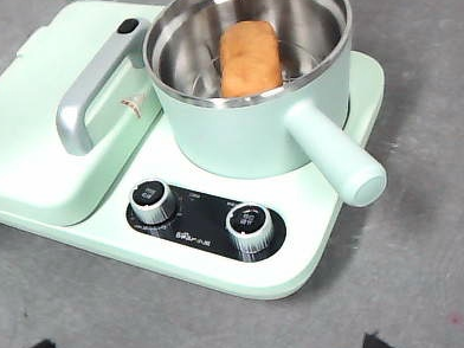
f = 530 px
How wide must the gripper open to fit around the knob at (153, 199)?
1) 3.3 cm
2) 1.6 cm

1)

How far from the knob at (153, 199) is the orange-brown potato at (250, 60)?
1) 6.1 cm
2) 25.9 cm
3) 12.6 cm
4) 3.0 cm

3)

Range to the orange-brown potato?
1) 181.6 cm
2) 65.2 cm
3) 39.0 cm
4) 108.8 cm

3)

